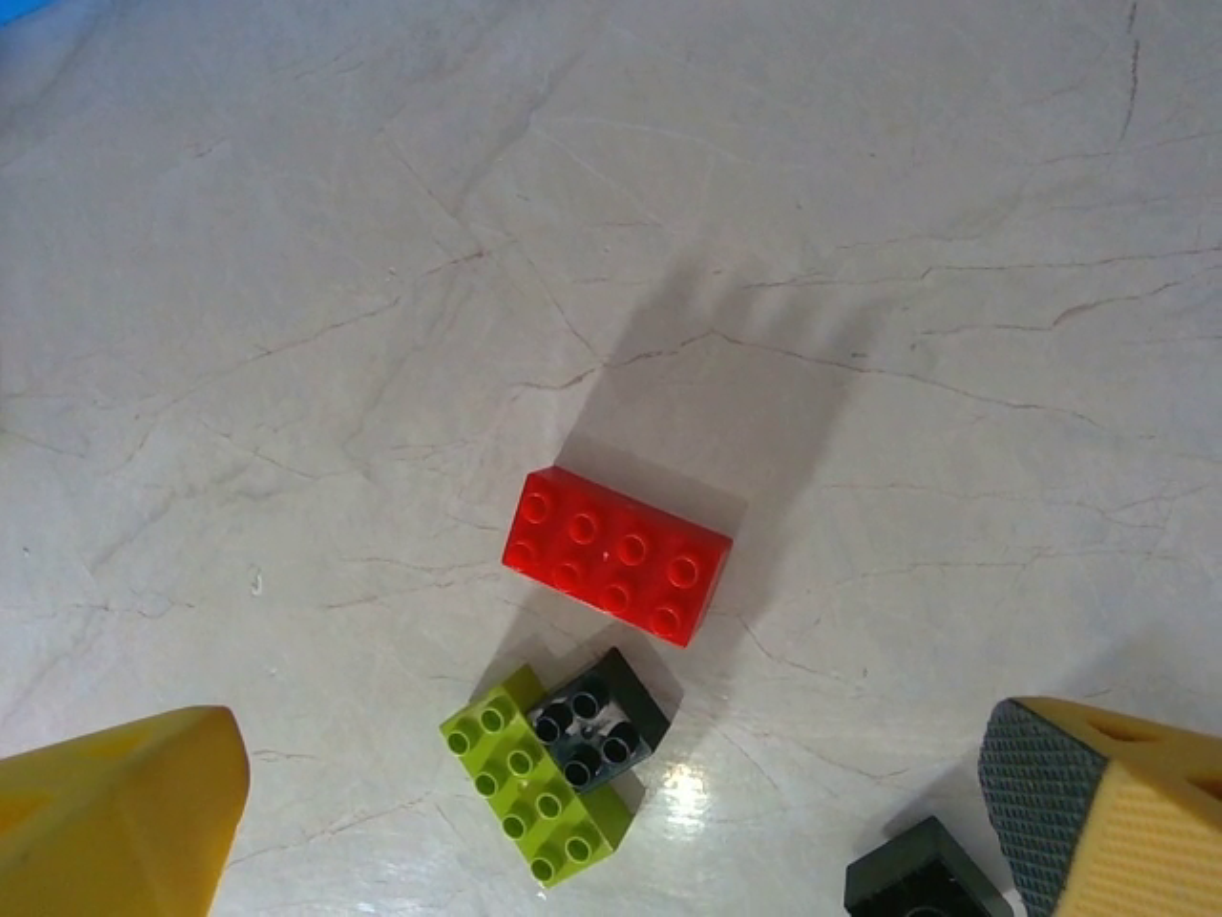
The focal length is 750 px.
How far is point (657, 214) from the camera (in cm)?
22.7
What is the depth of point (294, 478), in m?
0.285
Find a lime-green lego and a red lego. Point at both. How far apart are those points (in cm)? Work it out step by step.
Lime-green lego: at (562, 830), depth ~ 23.9 cm
Red lego: at (592, 543), depth ~ 22.3 cm
Gap across the image ~ 9.4 cm
Depth gap = 23.9 - 22.3 = 1.6 cm
Distance = sqrt(gap across the image**2 + depth gap**2) = sqrt(9.4**2 + 1.6**2) = 9.5 cm
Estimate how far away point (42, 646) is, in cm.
34.6
